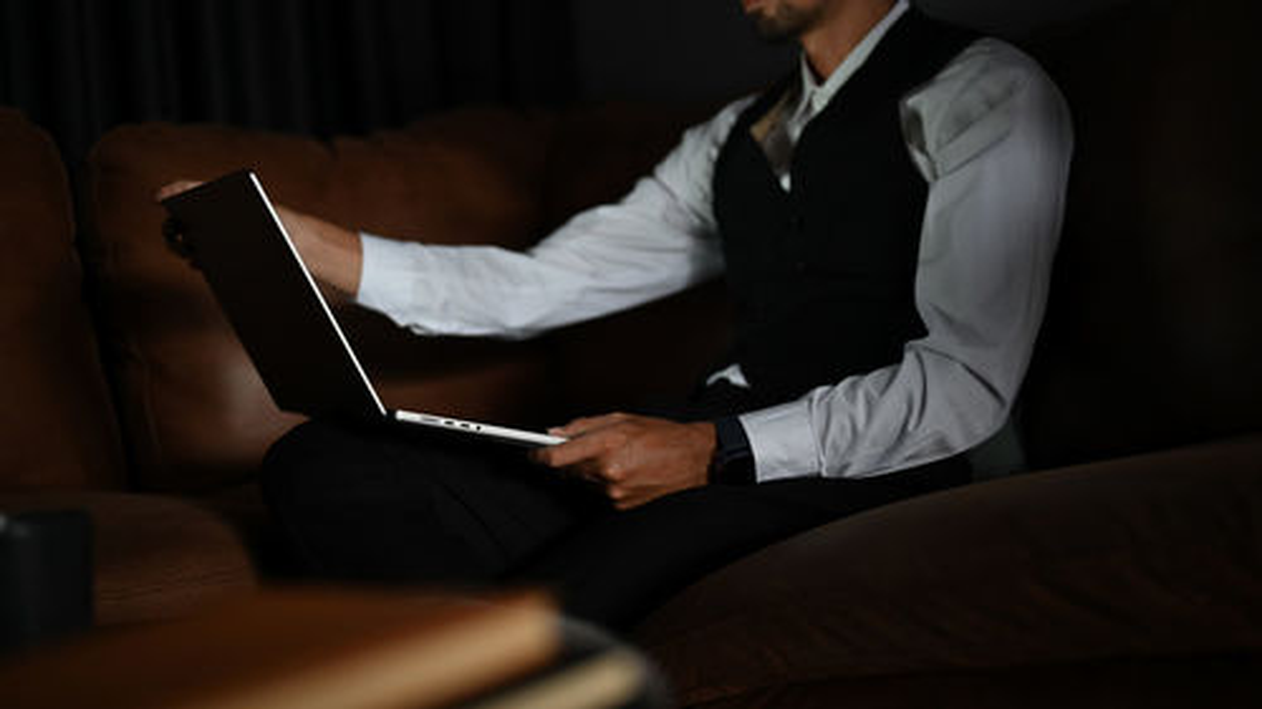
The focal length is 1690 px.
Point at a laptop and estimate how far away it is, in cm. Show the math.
Position in the image: (288, 311)
Endpoints: (167, 200), (556, 442)
Apparent span = √((556 - 167)² + (442 - 200)²) = 458 px
Real span ≈ 39.8 cm
Distance from the camera = focal length × real span / apparent span = 1690 × 39.8 / 458 = 146.9 cm
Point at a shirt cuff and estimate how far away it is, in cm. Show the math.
Position in the image: (783, 442)
Endpoints: (763, 410), (803, 475)
Apparent span = √((803 - 763)² + (475 - 410)²) = 76 px
Real span ≈ 6.7 cm
Distance from the camera = focal length × real span / apparent span = 1690 × 6.7 / 76 = 149.0 cm
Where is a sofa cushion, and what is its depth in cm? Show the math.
Position in the image: (339, 185)
Endpoints: (112, 346), (536, 195)
Apparent span = √((536 - 112)² + (346 - 195)²) = 450 px
Real span ≈ 50.7 cm
Distance from the camera = focal length × real span / apparent span = 1690 × 50.7 / 450 = 190.4 cm
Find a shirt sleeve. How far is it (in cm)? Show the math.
Position in the image: (960, 278)
Endpoints: (864, 475), (1041, 71)
Apparent span = √((1041 - 864)² + (475 - 71)²) = 441 px
Real span ≈ 38.7 cm
Distance from the camera = focal length × real span / apparent span = 1690 × 38.7 / 441 = 148.3 cm
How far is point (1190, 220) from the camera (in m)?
1.429
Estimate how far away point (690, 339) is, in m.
1.913
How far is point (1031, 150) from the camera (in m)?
1.499
